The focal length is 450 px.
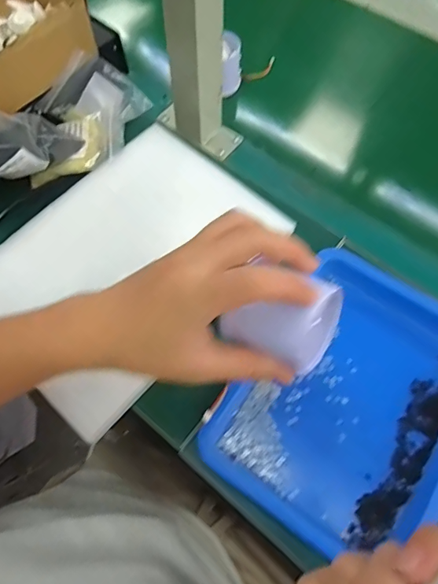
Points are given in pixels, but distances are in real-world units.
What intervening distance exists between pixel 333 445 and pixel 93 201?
314 mm

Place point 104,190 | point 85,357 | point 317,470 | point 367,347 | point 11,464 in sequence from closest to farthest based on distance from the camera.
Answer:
point 85,357 → point 317,470 → point 367,347 → point 104,190 → point 11,464

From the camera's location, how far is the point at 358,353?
0.398m

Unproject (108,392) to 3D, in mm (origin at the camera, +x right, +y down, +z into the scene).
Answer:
(-88, 78, 359)

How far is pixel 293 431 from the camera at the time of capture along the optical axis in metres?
0.375

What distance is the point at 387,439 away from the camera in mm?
370

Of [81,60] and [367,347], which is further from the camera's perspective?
[81,60]

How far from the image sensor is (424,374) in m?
0.390

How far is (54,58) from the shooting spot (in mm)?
424

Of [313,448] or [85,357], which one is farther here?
[313,448]

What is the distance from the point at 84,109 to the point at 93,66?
46mm

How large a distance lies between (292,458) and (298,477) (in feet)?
0.046

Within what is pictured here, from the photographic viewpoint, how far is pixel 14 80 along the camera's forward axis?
41.0cm

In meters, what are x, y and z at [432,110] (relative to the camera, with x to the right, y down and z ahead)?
(0.361, -0.308, 0.742)

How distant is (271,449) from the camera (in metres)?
0.369

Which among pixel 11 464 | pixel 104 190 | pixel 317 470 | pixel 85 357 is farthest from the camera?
pixel 11 464

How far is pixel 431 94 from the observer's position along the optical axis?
73.1 centimetres

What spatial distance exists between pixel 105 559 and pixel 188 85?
412mm

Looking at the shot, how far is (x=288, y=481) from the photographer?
1.180 ft

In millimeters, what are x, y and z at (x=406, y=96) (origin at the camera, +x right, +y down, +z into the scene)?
(324, -339, 756)

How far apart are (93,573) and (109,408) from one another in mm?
107

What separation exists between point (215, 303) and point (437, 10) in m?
0.645
